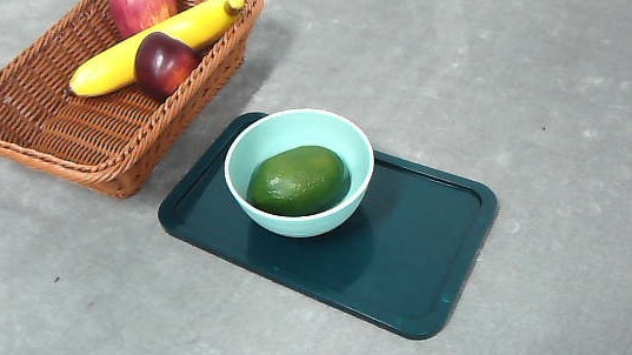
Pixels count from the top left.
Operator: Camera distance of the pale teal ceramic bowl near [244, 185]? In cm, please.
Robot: 43.0 centimetres
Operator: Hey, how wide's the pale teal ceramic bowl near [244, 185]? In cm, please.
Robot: 11.5 centimetres
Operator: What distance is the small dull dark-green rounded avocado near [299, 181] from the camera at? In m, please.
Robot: 0.422 metres
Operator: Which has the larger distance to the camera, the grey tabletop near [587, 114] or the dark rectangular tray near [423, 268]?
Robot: the grey tabletop
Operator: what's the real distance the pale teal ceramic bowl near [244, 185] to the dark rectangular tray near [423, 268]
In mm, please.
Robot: 159 millimetres
